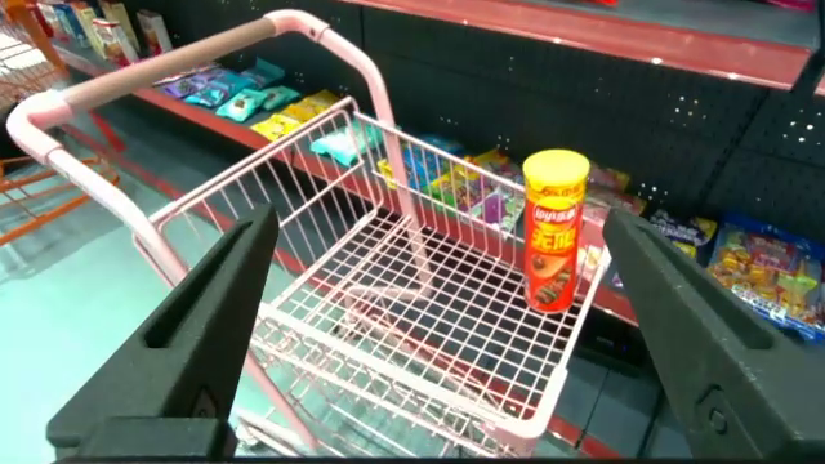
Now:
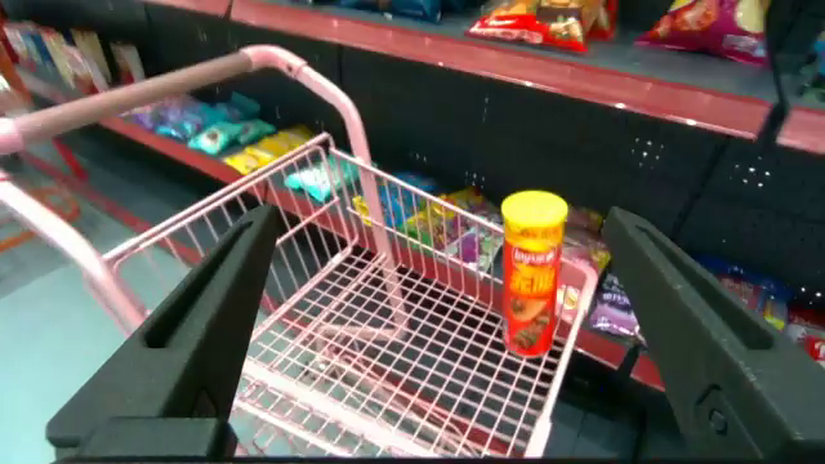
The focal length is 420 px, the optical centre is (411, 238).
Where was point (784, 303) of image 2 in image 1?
[819, 263]
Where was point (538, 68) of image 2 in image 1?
[567, 24]
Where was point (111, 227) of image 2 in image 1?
[148, 195]
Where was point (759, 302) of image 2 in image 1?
[793, 261]
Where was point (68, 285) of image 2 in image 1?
[114, 250]
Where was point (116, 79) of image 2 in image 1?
[144, 48]
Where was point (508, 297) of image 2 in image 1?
[530, 254]
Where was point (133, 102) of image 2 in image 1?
[163, 72]
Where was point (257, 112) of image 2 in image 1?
[281, 78]
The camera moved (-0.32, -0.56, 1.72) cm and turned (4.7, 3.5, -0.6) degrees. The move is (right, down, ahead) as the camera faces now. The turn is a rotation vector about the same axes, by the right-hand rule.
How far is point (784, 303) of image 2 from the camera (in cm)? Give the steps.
Same point in image 1: (819, 263)
Lens distortion: small
Without the rotation = (819, 263) rotated by (-4.7, -3.5, 0.6) degrees = (775, 299)
Parallax in x = 775 - 784 = -9 px, too small to triangulate
Estimated depth ~ 73.0 cm
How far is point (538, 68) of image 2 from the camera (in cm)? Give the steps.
Same point in image 1: (567, 24)
Lens distortion: small
Without the rotation = (567, 24) rotated by (-4.7, -3.5, 0.6) degrees = (535, 71)
Parallax in x = 535 - 538 = -3 px, too small to triangulate
Estimated depth ~ 53.5 cm
